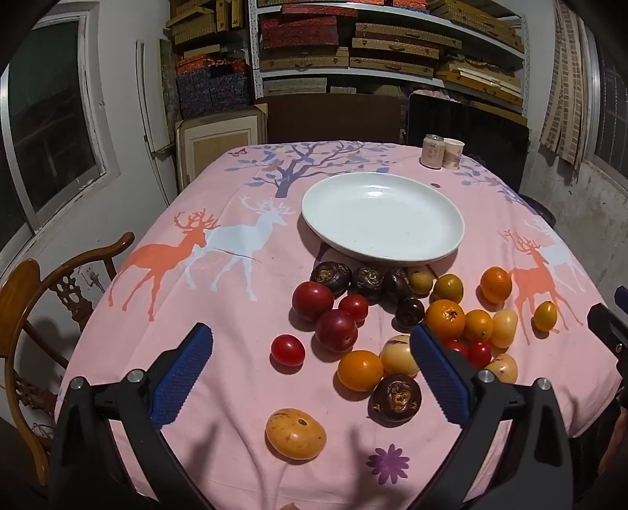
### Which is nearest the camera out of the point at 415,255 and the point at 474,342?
point at 474,342

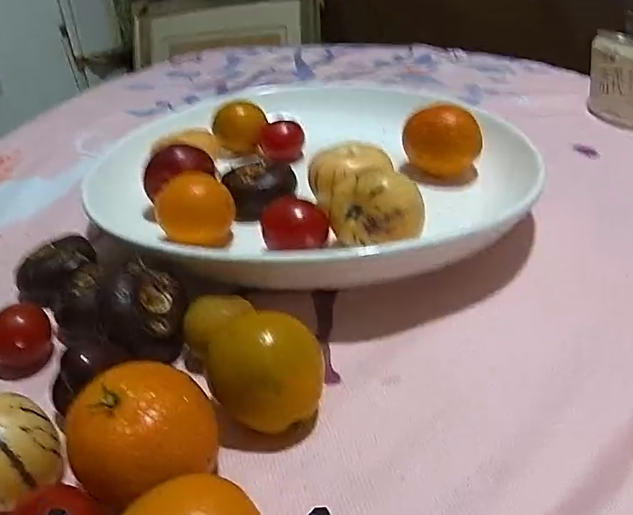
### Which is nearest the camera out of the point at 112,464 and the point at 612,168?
point at 112,464

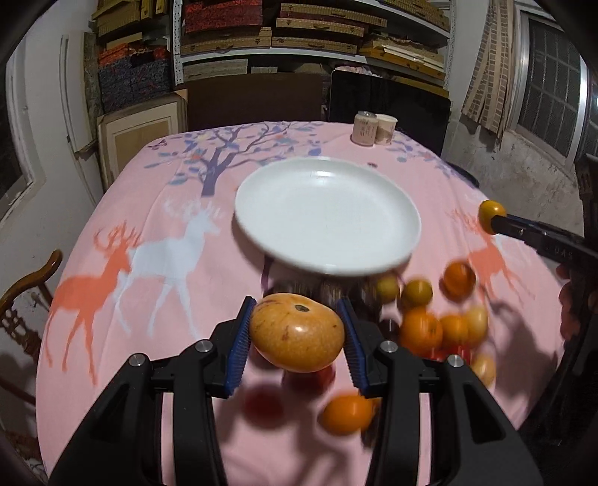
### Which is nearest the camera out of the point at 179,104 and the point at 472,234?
point at 472,234

